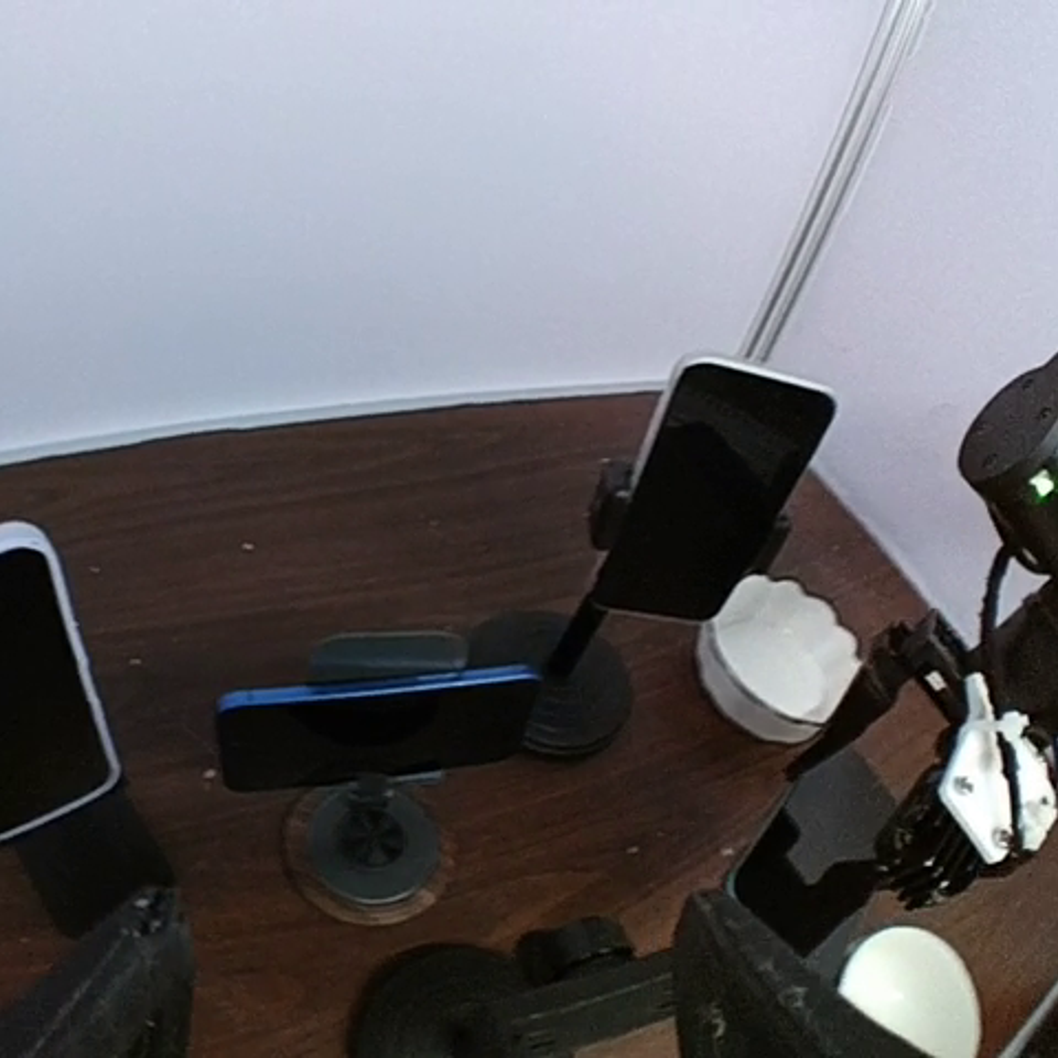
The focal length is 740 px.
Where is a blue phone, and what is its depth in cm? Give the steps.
Location: (329, 732)
Endpoints: (220, 744), (527, 715)
Size in the image = sqrt((527 - 220)**2 + (744 - 715)**2) = 308 px
Real size ~ 14.2 cm
Depth = focal length * real size / size in the image = 740 * 14.2 / 308 = 34.1 cm
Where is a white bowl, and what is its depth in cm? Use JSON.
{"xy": [774, 655], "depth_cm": 52.9}
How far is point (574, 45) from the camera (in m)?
0.496
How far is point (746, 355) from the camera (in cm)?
85.2
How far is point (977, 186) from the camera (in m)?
0.539
